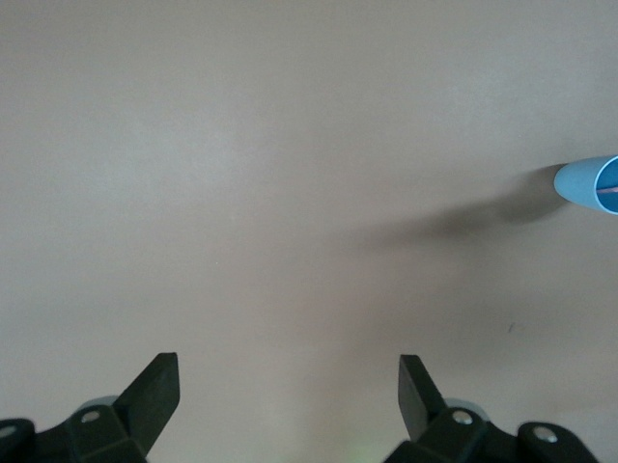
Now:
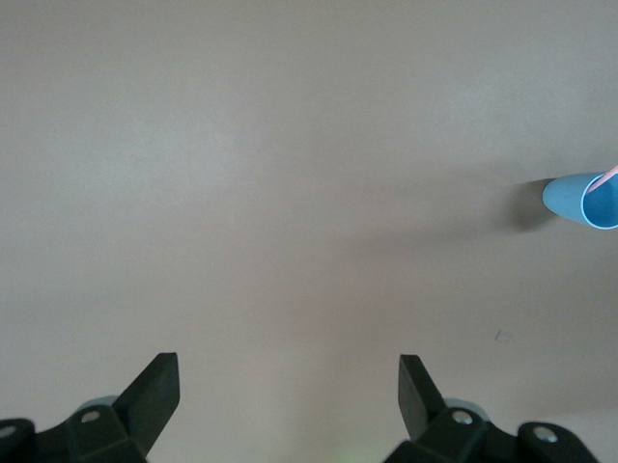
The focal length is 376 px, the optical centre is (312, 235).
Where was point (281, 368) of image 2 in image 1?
[289, 366]
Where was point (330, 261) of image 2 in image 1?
[335, 257]
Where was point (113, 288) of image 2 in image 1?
[119, 290]
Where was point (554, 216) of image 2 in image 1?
[566, 203]
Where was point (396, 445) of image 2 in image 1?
on the gripper
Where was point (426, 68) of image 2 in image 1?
[427, 54]
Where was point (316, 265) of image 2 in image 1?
[320, 261]
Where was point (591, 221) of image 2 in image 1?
[605, 206]
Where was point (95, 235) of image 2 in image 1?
[99, 238]
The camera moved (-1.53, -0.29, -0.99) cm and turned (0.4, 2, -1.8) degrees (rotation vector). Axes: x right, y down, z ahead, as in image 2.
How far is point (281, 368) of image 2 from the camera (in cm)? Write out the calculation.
In image 1: (289, 366)
Lens distortion: small
Corrected for the turn = (289, 366) rotated by (-0.4, -2, 1.8) degrees = (272, 368)
Disparity in x = 272 − 281 = -9 px, too small to triangulate
Estimated depth ≈ 64.3 cm
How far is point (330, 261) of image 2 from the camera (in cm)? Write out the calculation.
In image 1: (335, 257)
Lens distortion: small
Corrected for the turn = (335, 257) rotated by (-0.4, -2, 1.8) degrees = (321, 260)
Disparity in x = 321 − 330 = -9 px, too small to triangulate
Estimated depth ≈ 61.1 cm
